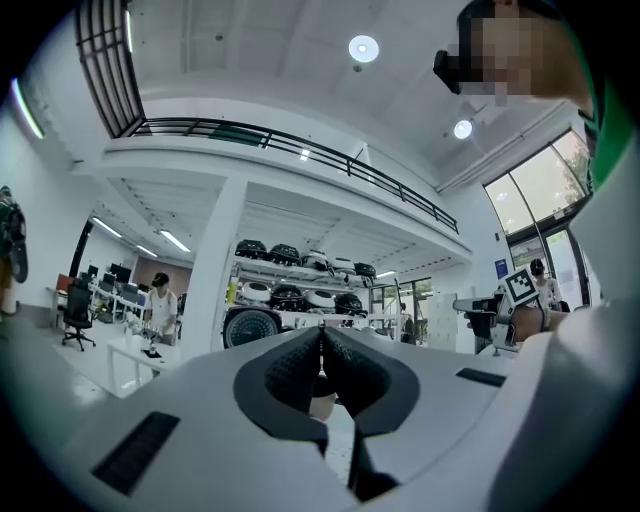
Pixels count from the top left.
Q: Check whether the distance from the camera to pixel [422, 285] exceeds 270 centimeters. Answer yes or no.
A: Yes.
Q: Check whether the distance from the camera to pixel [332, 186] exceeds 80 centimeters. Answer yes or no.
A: Yes.
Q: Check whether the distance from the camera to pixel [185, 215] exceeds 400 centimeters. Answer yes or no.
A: No.
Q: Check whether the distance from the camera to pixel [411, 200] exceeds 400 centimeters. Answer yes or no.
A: No.
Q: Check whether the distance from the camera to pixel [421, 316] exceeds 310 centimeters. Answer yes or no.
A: Yes.
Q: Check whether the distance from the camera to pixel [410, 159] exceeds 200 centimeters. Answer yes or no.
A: Yes.
